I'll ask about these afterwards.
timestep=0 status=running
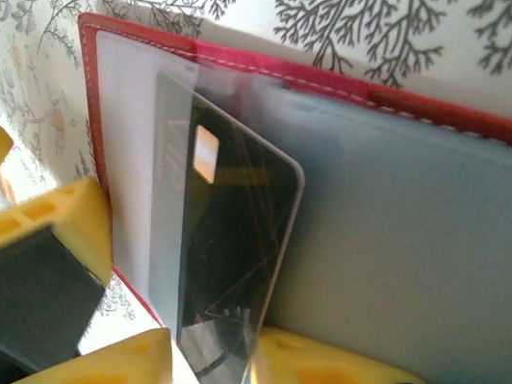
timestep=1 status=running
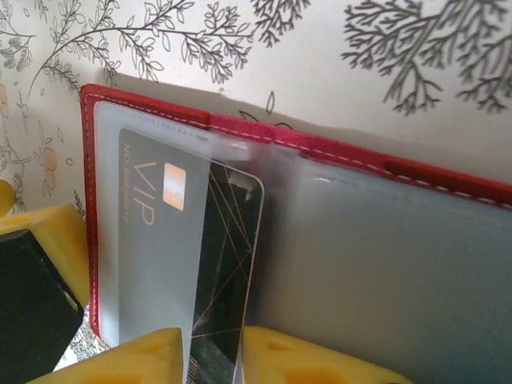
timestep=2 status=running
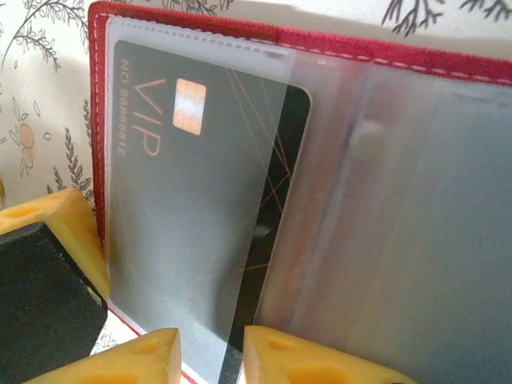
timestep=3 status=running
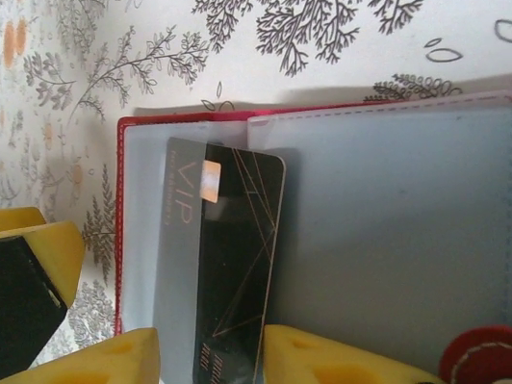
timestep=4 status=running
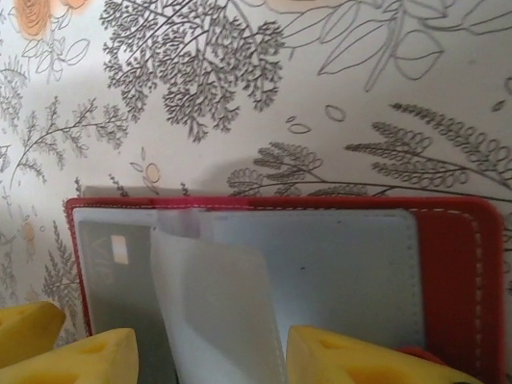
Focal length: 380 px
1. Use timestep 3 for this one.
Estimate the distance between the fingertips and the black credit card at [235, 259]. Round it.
1 inch
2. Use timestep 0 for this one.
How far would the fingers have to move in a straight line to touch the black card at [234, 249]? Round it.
1 inch
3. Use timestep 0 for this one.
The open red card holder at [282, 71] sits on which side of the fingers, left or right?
right
